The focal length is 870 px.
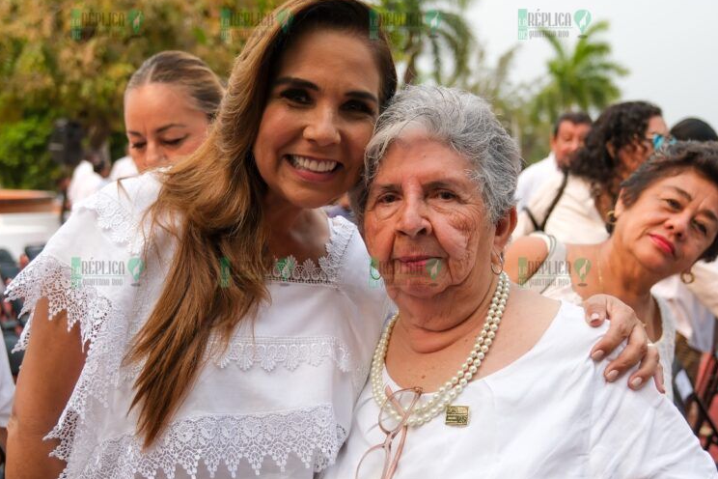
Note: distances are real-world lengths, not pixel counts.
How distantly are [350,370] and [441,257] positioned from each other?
1.19ft

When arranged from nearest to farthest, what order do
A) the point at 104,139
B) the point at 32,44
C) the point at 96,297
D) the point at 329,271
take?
the point at 96,297 < the point at 329,271 < the point at 32,44 < the point at 104,139

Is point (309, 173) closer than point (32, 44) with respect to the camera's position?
Yes

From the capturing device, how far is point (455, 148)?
191 centimetres

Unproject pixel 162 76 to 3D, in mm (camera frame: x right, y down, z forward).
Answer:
(-749, -619, 3321)

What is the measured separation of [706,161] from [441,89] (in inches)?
48.9

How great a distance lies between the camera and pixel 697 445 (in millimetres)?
1796

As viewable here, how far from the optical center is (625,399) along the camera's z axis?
178 centimetres

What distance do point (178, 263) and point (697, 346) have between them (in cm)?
419

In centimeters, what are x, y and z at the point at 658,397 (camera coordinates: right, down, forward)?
(62, 32, 180)

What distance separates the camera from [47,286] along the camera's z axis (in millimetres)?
1770

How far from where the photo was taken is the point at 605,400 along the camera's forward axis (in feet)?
5.85

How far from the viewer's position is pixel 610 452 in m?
1.73

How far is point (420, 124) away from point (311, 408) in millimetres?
668

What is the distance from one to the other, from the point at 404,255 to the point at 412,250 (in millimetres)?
21

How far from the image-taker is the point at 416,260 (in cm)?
191

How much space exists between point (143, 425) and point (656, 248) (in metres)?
1.76

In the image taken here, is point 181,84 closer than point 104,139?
Yes

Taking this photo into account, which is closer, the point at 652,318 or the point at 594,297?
the point at 594,297

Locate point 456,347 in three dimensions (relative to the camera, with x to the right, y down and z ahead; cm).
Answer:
(22, 25, 198)

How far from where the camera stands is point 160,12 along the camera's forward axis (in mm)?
16569

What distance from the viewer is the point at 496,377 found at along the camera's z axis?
1879mm

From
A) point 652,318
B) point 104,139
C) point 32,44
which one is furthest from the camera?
point 104,139
